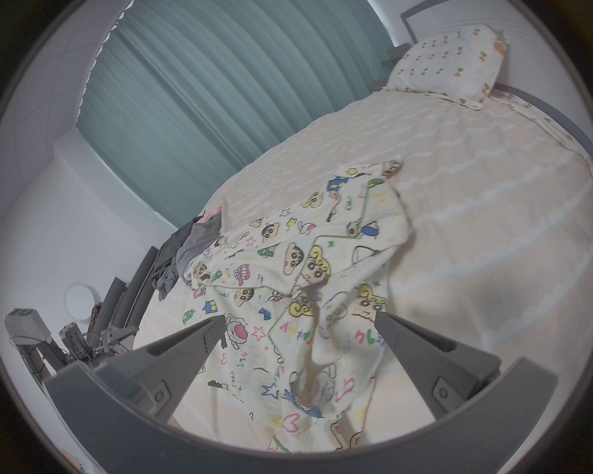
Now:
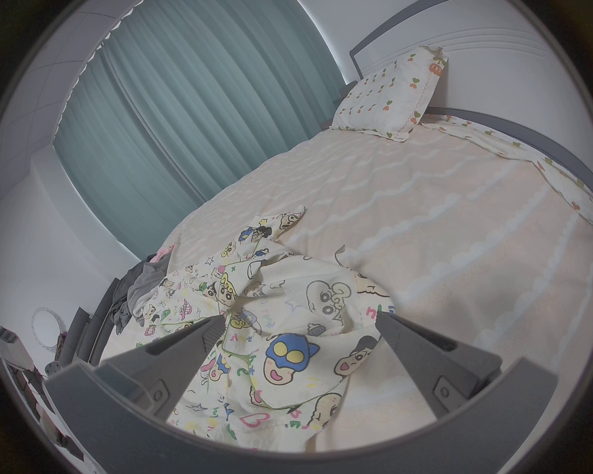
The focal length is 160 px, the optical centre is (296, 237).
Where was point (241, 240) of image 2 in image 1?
[330, 189]
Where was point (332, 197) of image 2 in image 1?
[431, 151]
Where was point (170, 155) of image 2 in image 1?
[207, 119]
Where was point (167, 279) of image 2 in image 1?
[223, 237]
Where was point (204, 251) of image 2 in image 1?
[269, 206]
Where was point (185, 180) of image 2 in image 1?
[224, 144]
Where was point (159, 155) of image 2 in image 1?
[195, 120]
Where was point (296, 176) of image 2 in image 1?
[369, 131]
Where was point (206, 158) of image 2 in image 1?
[246, 121]
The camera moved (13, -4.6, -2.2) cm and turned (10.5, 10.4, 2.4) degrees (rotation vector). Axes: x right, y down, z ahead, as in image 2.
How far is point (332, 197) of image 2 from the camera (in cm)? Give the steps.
In image 1: (431, 151)
Lens distortion: too large to triangulate
Depth by eye ~ 31.6 cm
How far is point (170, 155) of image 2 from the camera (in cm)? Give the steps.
In image 1: (207, 119)
Lens distortion: too large to triangulate
Depth by eye ~ 117.0 cm
